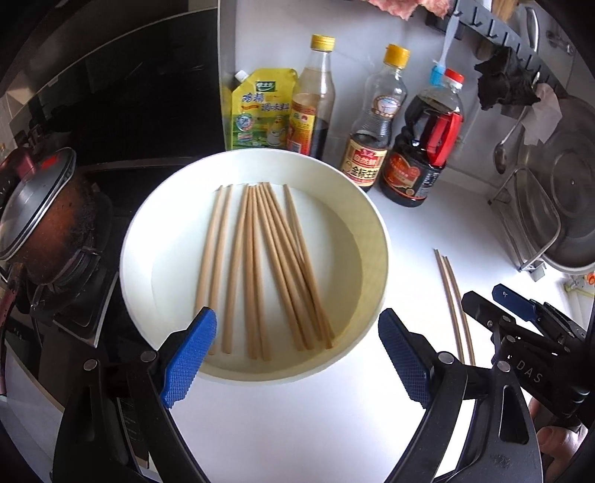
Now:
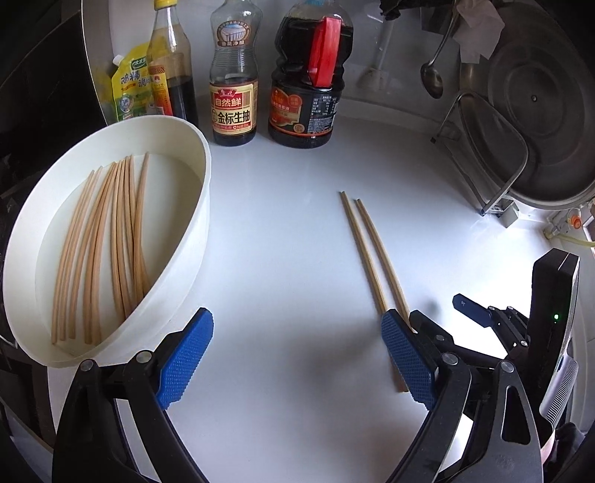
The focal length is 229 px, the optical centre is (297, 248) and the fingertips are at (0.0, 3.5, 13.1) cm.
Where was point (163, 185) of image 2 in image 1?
[311, 221]
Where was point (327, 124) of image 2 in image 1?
[428, 191]
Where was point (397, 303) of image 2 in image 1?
[469, 348]
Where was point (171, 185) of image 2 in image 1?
[320, 223]
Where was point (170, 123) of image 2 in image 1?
[325, 169]
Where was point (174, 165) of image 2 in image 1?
[317, 204]
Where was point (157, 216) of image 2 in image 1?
[315, 249]
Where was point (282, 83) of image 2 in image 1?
[405, 153]
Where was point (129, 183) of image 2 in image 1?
[278, 210]
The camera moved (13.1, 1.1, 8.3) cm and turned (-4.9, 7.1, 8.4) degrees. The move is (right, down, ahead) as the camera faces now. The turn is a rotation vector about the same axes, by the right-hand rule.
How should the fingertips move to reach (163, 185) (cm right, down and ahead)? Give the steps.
Match in image 1: (311, 221)
Lens distortion: too large to triangulate
Depth by eye ≈ 22.1 cm
Right of the camera ≈ -15.3 cm
Down from the camera ≈ -7.2 cm
Offset = (right, down, depth) − fingertips = (-15.3, -7.2, 22.1) − (0.0, 3.5, 13.1) = (-15.3, -10.7, 9.0) cm
Between the fingers? no
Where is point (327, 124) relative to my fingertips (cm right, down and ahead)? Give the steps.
Match in image 1: (428, 191)
Lens distortion: too large to triangulate
Depth by eye ≈ 29.1 cm
Right of the camera ≈ 4.3 cm
Down from the camera ≈ -17.7 cm
Offset = (right, down, depth) − fingertips = (4.3, -17.7, 29.1) − (0.0, 3.5, 13.1) = (4.3, -21.2, 16.0) cm
Between the fingers? no
